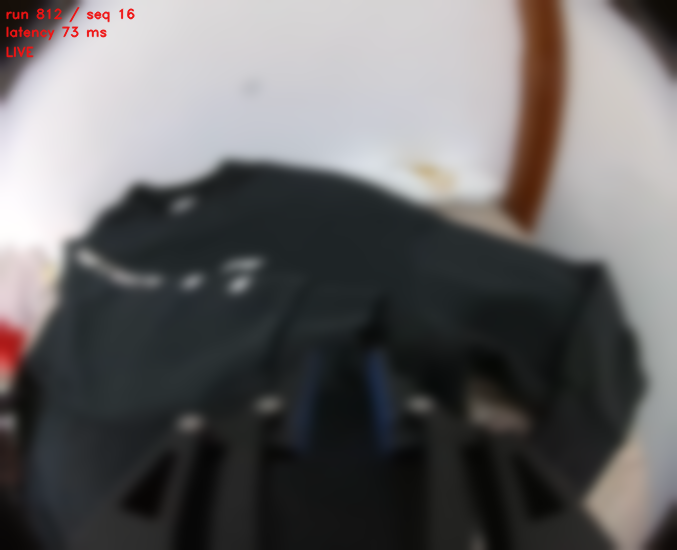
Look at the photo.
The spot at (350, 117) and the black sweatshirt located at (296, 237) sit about 185mm from each other.
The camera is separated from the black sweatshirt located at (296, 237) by 288mm.
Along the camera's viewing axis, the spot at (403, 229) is 291mm out.
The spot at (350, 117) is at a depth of 301mm.
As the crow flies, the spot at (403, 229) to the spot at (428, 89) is 220mm.
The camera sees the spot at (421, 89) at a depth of 278mm.
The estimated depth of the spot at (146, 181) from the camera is 291mm.
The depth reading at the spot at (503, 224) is 321mm.
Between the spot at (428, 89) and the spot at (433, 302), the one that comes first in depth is the spot at (433, 302).
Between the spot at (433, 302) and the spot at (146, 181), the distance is 426mm.
